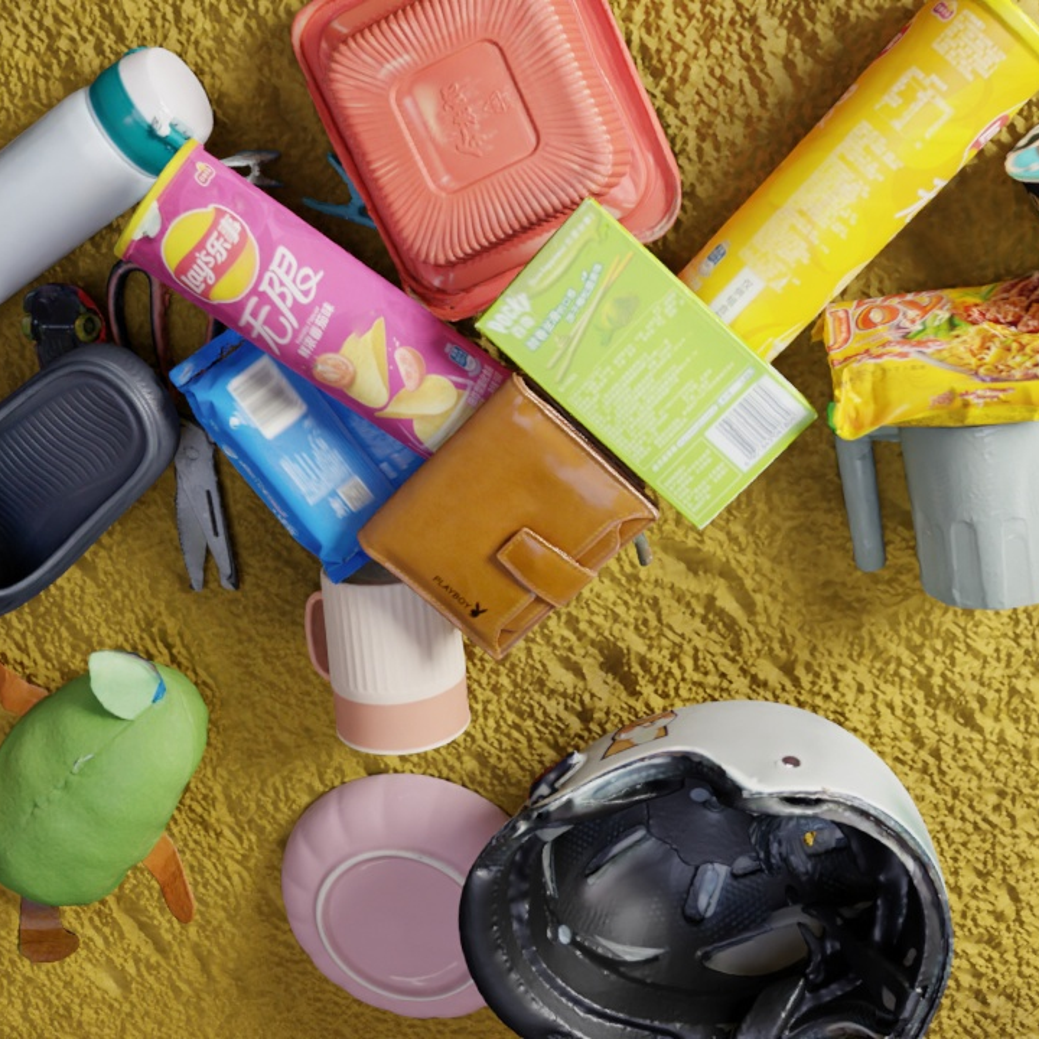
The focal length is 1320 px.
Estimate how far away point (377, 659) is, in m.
0.766
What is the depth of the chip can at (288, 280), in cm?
69.8
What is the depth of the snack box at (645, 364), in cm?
66.0
